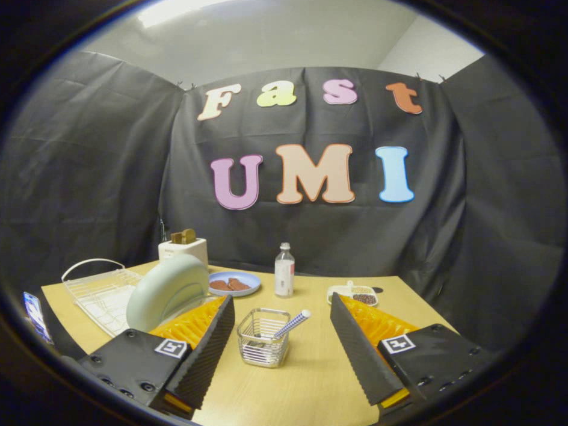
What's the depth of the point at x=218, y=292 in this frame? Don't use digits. fifty-two centimetres
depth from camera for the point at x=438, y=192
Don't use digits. seventy-four centimetres
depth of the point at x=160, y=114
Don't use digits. ninety-three centimetres
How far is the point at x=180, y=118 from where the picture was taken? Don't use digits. one hundred four centimetres
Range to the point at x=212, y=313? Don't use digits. eleven centimetres
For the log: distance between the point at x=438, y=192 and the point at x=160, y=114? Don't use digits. one hundred sixty-seven centimetres
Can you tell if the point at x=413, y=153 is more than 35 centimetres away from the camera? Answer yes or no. yes
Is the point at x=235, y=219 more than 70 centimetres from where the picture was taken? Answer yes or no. yes
